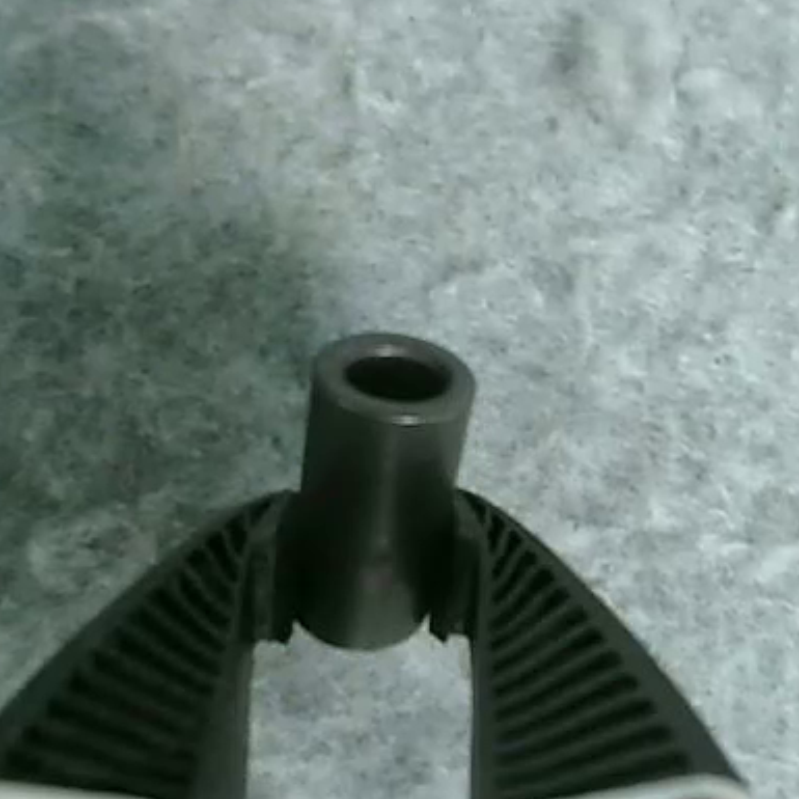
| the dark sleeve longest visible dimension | 0.040 m. |
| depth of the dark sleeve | 0.107 m. |
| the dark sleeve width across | 0.019 m. |
